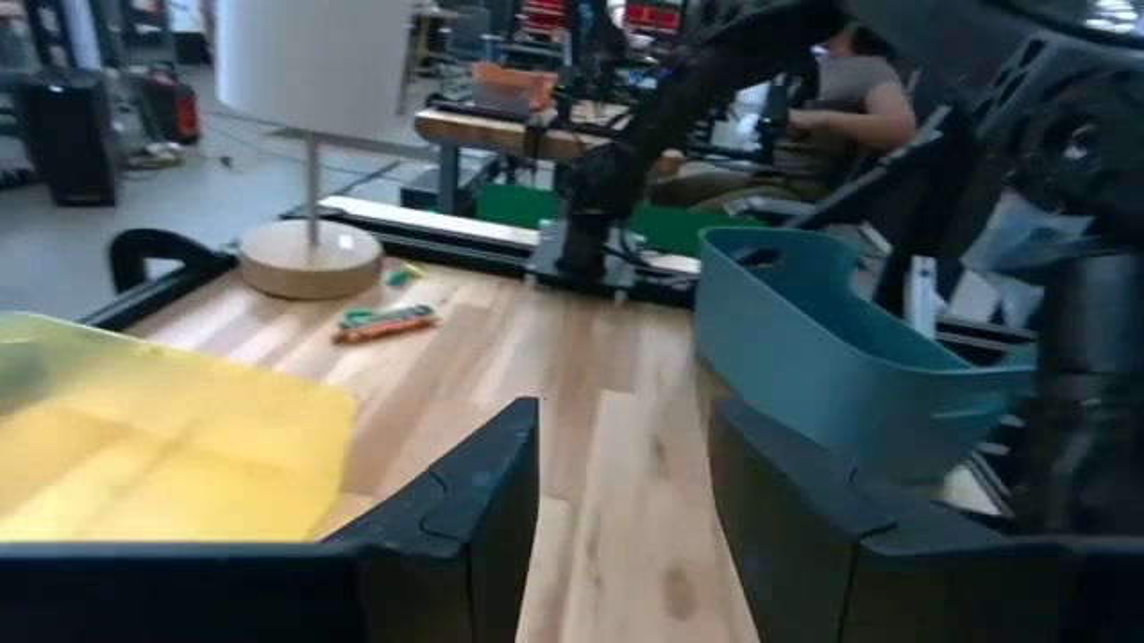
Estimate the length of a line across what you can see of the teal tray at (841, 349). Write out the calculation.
True span: about 25.7 cm
Edge pixels: (703, 268), (983, 436)
Apparent span = sqrt((983 - 703)^2 + (436 - 268)^2) = 327 px
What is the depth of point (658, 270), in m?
0.731
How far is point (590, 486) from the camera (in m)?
0.407
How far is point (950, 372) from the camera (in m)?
0.374
